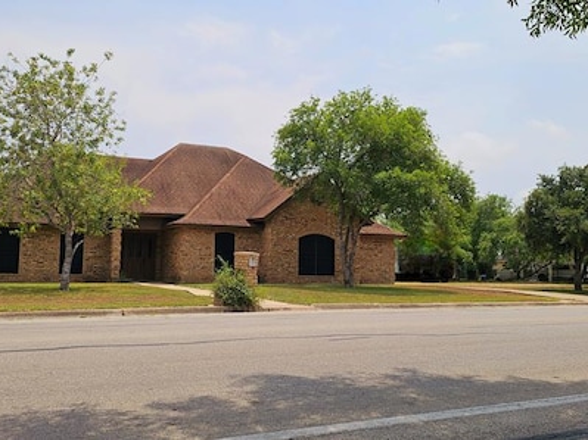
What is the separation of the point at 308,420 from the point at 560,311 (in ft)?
50.4

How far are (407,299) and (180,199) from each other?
43.5ft

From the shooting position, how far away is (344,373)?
792cm

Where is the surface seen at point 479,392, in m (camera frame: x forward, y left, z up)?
(7.01, -1.88, -1.74)

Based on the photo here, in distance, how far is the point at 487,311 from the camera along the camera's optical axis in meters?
18.8

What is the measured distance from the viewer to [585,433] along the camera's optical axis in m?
5.52

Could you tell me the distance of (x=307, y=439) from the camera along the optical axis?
5092 millimetres

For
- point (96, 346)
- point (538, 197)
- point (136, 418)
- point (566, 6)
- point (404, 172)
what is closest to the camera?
point (136, 418)

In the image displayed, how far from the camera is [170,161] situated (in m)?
33.3

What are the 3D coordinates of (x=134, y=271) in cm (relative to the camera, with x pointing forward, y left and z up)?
(3285, 761, -247)

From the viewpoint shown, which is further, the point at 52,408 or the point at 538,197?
the point at 538,197

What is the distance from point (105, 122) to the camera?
71.9 ft

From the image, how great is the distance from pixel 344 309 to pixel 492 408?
12.4 m

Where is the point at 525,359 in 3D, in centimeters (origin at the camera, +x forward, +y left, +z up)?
(927, -309, -187)

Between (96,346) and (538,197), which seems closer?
(96,346)

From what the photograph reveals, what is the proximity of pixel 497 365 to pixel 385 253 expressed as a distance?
24736 millimetres

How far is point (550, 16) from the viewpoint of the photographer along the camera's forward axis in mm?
8041

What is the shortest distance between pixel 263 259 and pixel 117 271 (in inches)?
248

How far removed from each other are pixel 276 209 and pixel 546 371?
21.9m

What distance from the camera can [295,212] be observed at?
3069 cm

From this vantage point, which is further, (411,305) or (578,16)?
(411,305)

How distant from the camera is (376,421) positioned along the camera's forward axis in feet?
18.6

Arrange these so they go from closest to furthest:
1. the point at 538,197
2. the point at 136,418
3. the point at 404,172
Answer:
the point at 136,418
the point at 404,172
the point at 538,197
